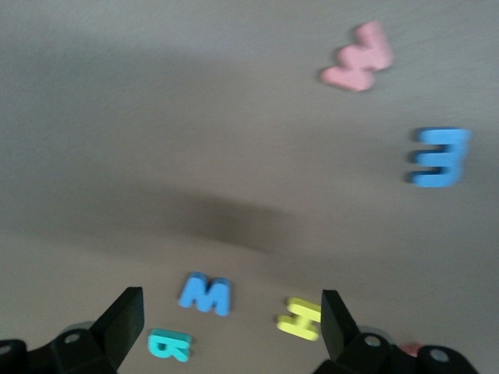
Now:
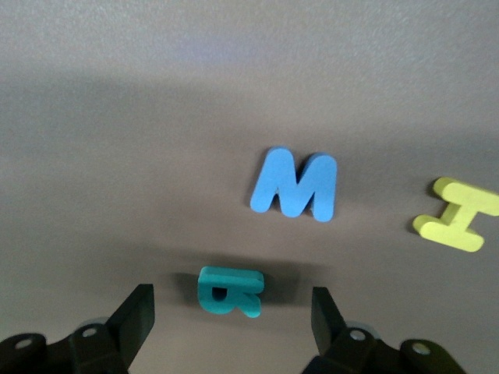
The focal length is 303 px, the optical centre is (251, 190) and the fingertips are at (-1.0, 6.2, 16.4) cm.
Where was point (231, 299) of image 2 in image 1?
[169, 350]
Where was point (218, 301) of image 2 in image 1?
[161, 350]
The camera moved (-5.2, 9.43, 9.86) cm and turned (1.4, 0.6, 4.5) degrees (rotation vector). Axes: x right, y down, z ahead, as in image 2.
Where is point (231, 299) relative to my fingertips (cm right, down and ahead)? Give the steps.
Same point in image 1: (169, 350)
Lens distortion: small
Corrected for the turn = (169, 350) rotated by (-1.4, -0.6, -4.5) degrees = (178, 366)
Shift in y = 366 - 299 = 67 px
Pixels from centre = 366 - 190 = 176 px
Depth = (focal length · move down - pixels from centre · move ahead) / shift = (303 · 9.43 - 176 · 9.86) / 67 = (2857.29 - 1735.36) / 67 = 1121.93 / 67 = 16.7 cm
Right of the camera = (x - centre x) · depth / focal length = (231 - 251) · 16.7 / 303 = -1.1 cm
Down from the camera = (y - centre y) · depth / focal length = (299 - 190) · 16.7 / 303 = 6.0 cm
Offset = (right, down, depth) - fingertips = (-1.1, 6.0, 16.7) - (-1.0, 6.2, 16.4) = (-0.1, -0.2, 0.3) cm
Between the fingers? yes
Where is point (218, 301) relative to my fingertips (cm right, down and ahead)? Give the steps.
Same point in image 1: (161, 350)
Lens distortion: small
Corrected for the turn = (161, 350) rotated by (-1.4, -0.6, -4.5) degrees = (170, 367)
Shift in y = 367 - 301 = 66 px
Pixels from centre = 367 - 190 = 177 px
Depth = (focal length · move down - pixels from centre · move ahead) / shift = (303 · 9.43 - 177 · 9.86) / 66 = (2857.29 - 1745.22) / 66 = 1112.07 / 66 = 16.8 cm
Right of the camera = (x - centre x) · depth / focal length = (218 - 251) · 16.8 / 303 = -1.8 cm
Down from the camera = (y - centre y) · depth / focal length = (301 - 190) · 16.8 / 303 = 6.2 cm
Offset = (right, down, depth) - fingertips = (-1.8, 6.2, 16.8) - (-1.0, 6.2, 16.4) = (-0.8, 0.0, 0.4) cm
Between the fingers? yes
